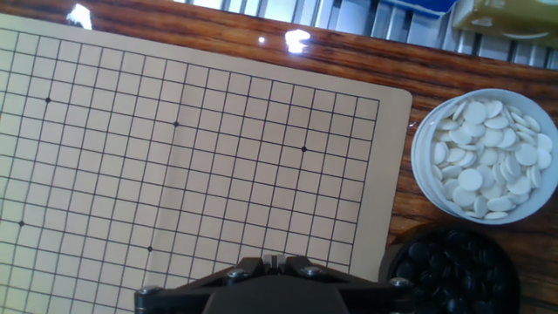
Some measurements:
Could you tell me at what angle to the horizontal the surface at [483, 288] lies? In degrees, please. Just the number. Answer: 11
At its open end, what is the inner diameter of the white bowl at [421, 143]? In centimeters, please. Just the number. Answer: 12.3
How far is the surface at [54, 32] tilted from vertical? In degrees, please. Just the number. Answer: 90
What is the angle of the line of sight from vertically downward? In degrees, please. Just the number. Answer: 2
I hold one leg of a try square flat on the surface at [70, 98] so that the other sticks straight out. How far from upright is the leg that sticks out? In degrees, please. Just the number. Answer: 0
